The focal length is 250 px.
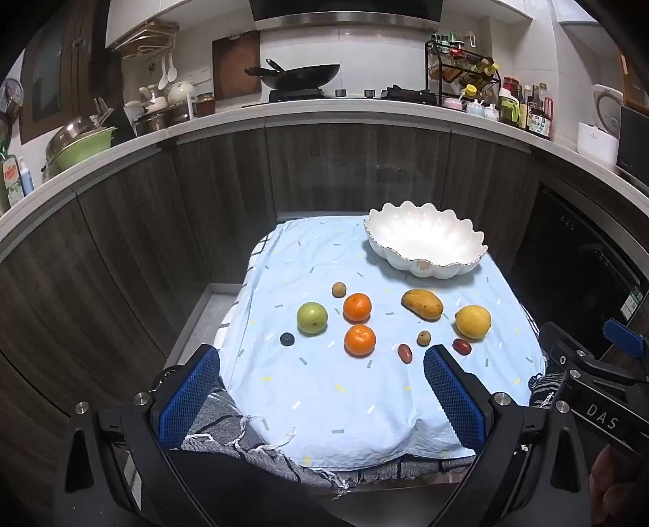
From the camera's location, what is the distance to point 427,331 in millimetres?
354

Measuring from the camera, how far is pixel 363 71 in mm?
918

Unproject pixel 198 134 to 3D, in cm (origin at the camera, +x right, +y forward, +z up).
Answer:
(-41.8, 67.8, 48.3)

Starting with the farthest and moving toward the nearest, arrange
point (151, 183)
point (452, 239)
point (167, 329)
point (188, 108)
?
point (188, 108), point (167, 329), point (151, 183), point (452, 239)

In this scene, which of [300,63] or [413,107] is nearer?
[413,107]

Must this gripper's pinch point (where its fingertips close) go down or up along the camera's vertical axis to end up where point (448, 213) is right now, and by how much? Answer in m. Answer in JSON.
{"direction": "up", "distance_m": 0.198}

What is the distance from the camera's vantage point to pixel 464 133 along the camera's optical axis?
0.609 metres

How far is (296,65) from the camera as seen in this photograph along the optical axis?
3.003 feet

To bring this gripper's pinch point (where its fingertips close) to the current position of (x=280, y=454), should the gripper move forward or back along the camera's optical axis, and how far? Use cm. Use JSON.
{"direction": "forward", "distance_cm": 9.5}

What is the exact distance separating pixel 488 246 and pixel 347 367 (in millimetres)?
872

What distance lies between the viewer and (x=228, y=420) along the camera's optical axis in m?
0.235

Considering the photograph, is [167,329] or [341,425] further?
[167,329]

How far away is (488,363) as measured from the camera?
0.304 metres

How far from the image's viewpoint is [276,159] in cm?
73.8

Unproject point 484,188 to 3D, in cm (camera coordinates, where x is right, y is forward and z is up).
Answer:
(58.2, 71.1, 31.0)

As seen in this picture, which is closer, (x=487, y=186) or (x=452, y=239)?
(x=452, y=239)

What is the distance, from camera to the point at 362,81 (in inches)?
37.65

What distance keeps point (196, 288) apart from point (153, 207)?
1.406ft

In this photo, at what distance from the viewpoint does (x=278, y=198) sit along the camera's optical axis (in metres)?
0.825

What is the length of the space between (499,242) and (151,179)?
1326 mm

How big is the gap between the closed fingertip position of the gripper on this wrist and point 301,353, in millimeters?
241

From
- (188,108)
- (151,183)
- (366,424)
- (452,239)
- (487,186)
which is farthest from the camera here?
(188,108)

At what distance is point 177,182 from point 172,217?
0.141 metres

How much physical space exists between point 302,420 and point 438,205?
2.608ft

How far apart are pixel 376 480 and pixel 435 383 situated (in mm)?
311

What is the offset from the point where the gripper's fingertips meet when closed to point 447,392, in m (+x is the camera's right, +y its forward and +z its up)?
(0.050, -0.049, -0.011)

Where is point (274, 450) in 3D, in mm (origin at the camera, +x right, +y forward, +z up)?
(-53, 232, -202)
